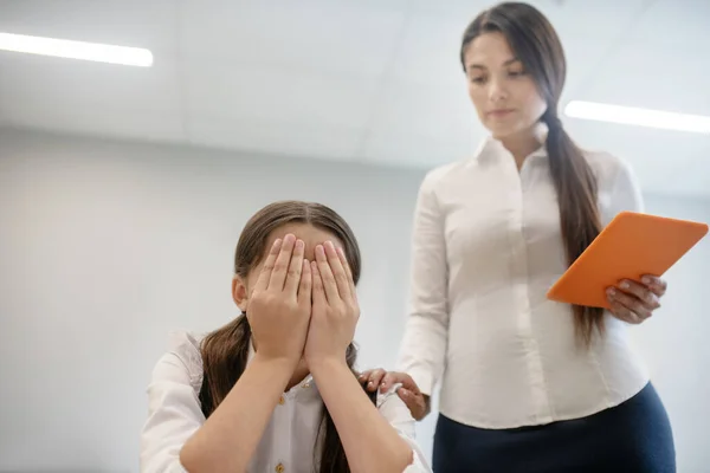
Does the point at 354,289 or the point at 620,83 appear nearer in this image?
the point at 354,289

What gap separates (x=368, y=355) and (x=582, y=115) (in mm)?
1550

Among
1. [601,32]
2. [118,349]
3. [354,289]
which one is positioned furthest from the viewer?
[118,349]

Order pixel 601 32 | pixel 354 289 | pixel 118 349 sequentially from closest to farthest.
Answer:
pixel 354 289
pixel 601 32
pixel 118 349

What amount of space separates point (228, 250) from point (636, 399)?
246 cm

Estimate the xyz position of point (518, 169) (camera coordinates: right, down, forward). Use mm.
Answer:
(283, -115, 1043)

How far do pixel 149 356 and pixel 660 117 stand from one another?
2.66 meters

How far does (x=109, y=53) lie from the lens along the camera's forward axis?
8.20 feet

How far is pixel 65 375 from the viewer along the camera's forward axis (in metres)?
2.76

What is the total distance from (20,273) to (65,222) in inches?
12.4

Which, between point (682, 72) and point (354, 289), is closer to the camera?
point (354, 289)

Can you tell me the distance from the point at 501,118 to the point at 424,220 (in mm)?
221

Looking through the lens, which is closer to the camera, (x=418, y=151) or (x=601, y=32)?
(x=601, y=32)

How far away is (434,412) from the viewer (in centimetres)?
283

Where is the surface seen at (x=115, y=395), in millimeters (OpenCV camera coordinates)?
(-1092, 725, 2752)

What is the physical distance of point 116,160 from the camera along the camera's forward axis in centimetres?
312

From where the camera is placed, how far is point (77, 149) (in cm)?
310

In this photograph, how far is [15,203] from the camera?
9.82 feet

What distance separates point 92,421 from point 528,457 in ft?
7.84

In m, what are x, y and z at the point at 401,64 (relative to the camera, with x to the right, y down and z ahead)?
(0.20, -0.72, 2.53)

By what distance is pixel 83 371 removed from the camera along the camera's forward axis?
9.11 feet

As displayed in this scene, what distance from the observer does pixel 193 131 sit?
121 inches

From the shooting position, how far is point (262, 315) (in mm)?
725
